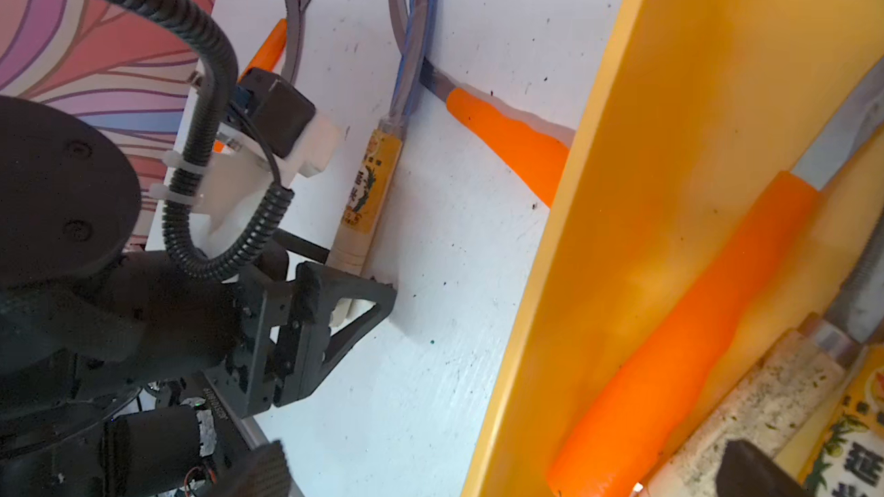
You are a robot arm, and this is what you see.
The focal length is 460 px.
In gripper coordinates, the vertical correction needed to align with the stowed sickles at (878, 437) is 2.7cm down.
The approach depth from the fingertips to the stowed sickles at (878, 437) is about 2.9cm.
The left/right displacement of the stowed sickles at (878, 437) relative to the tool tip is 10.7cm right.
